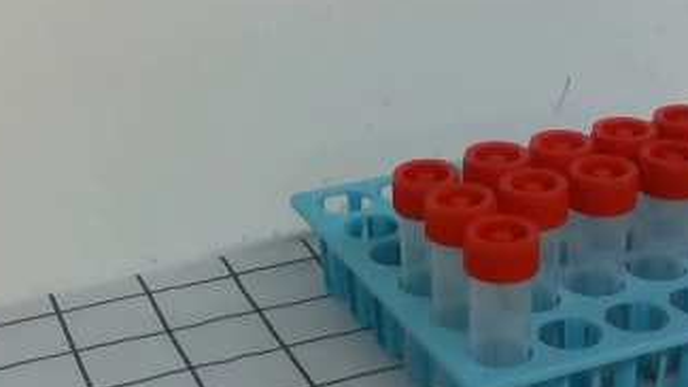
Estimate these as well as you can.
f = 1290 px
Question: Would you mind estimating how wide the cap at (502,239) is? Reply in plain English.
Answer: Looks like 1 inch.

